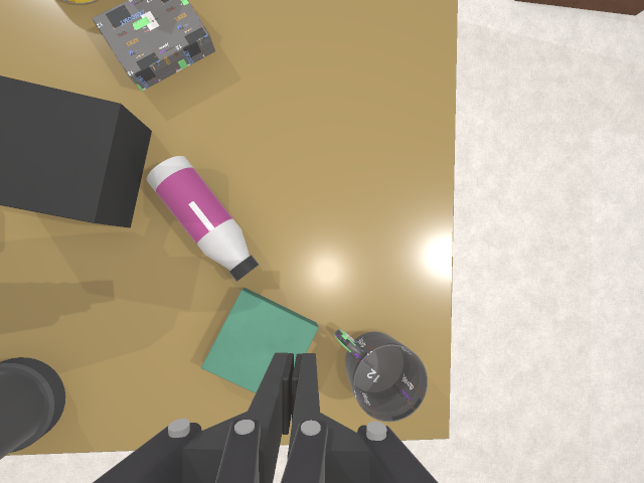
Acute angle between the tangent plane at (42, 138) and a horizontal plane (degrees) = 0 degrees
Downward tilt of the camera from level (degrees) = 83 degrees
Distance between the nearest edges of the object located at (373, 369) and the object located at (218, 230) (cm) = 11 centimetres
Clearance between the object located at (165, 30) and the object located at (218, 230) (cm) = 9 centimetres
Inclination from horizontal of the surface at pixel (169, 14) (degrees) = 0 degrees
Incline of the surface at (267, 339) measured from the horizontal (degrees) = 0 degrees
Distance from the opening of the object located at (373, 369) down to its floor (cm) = 6 centimetres
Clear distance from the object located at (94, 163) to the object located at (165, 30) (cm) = 4 centimetres
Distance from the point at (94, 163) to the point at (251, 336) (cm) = 22 centimetres
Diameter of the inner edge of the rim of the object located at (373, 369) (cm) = 7 centimetres
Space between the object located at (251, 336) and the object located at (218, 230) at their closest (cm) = 1 centimetre
